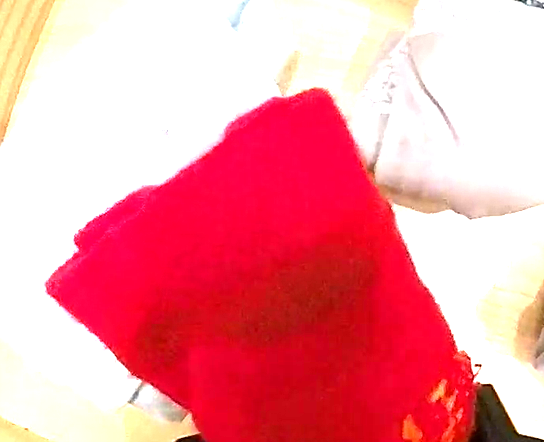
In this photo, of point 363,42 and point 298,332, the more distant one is point 363,42.
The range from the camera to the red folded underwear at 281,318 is 0.074 metres.
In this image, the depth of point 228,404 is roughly 0.076 metres.
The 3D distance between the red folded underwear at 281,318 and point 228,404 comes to 0.017 metres.
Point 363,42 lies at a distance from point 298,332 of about 0.089 metres.
